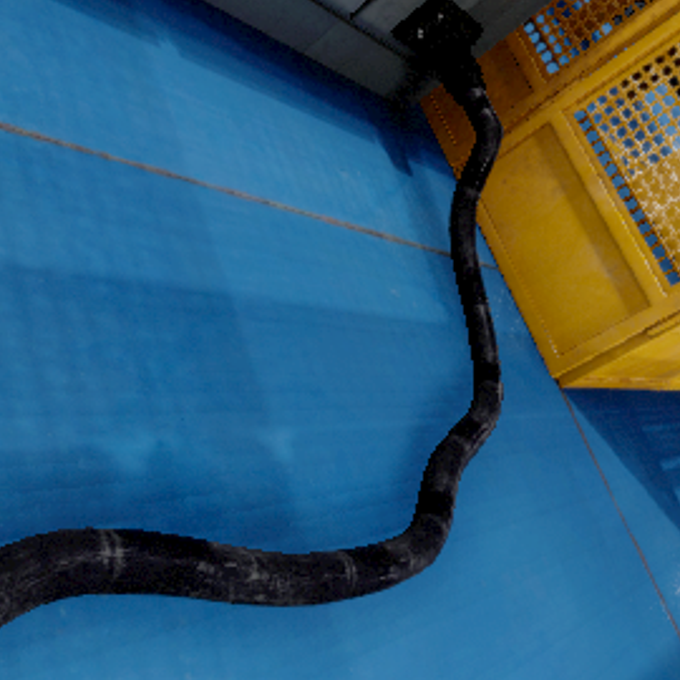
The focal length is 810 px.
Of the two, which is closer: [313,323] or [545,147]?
[313,323]

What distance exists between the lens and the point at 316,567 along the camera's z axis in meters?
1.50

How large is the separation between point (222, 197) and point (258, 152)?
0.30 meters

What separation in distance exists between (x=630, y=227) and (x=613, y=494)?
99cm

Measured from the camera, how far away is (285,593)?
143cm

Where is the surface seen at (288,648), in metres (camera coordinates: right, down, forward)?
(-0.08, 0.53, 1.46)

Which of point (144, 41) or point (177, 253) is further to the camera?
point (144, 41)

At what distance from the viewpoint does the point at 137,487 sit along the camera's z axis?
4.54 feet

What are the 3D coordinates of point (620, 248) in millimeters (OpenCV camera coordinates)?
(1052, -351, 2909)

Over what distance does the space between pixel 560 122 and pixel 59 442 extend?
2.42 metres

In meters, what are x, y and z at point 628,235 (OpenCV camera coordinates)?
(1.08, -0.40, 2.89)

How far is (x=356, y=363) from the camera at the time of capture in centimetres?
207

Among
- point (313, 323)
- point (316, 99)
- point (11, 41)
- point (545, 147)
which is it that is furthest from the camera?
point (545, 147)

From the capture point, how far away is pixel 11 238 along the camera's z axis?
1431 mm

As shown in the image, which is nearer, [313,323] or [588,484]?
[313,323]

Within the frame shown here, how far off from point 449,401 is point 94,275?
1.16 m

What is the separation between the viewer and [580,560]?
8.14ft

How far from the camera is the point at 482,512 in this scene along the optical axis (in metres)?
2.18

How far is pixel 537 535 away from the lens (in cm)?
235

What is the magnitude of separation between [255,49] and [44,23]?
860mm

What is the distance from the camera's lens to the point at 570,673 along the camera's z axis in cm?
212

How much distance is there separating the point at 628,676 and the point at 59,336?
6.16 ft

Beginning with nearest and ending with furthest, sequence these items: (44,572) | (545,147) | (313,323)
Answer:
(44,572), (313,323), (545,147)
